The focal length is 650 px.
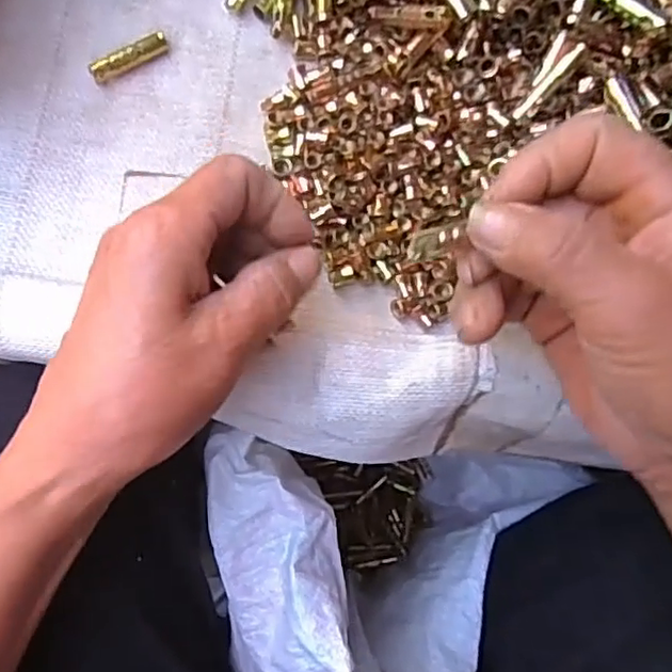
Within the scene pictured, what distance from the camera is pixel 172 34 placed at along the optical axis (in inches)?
12.76

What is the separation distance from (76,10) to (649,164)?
10.40 inches

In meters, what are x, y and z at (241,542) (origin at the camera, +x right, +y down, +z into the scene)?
(-0.054, 0.113, 0.340)

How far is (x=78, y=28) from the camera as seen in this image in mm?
313

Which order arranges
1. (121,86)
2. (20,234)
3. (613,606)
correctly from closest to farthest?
(20,234)
(121,86)
(613,606)

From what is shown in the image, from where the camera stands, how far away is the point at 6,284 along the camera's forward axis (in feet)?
0.895

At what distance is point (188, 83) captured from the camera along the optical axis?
0.321 meters

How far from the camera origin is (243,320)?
215 mm

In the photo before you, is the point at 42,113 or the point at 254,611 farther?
the point at 254,611

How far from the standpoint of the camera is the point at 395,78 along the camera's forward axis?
327mm

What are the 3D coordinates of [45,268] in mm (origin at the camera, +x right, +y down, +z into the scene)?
(-136, -31, 282)

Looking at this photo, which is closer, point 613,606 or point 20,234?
point 20,234

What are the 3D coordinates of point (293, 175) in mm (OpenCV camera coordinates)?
(-23, -74, 311)

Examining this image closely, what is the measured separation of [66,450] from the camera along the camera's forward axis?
190 mm

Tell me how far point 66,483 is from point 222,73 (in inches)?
8.80

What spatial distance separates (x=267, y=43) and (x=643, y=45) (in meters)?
0.169

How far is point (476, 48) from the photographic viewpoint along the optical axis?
0.333 m

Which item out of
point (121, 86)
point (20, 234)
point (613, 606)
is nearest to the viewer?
point (20, 234)

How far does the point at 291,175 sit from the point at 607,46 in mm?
151

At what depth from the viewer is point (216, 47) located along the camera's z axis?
1.075 feet

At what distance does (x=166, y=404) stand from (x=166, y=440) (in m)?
0.013

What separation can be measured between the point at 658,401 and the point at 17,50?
0.311 m
